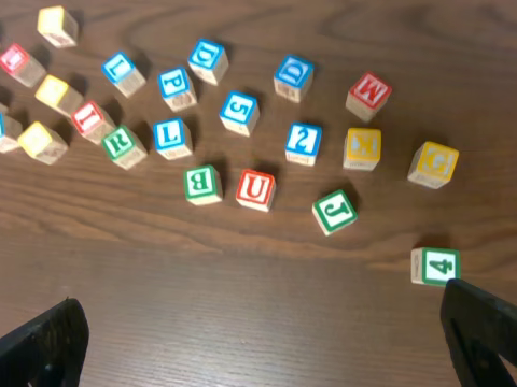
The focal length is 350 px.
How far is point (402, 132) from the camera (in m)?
0.353
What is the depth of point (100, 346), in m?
0.345
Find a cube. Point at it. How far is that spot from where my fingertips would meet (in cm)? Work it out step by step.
Where the fingertips would meet: pixel (252, 319), depth ≈ 9.5 cm
Cube: pixel (434, 161), depth ≈ 31.2 cm
Forward = object depth - fingertip depth = 31.2 - 9.5 = 21.7 cm
Right of the fingertips ≈ 16.3 cm
Down from the fingertips ≈ -6.2 cm
Straight-line distance = √(forward² + right² + down²) = √(21.7² + 16.3² + (-6.2)²) = 27.8 cm
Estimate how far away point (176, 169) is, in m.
0.376
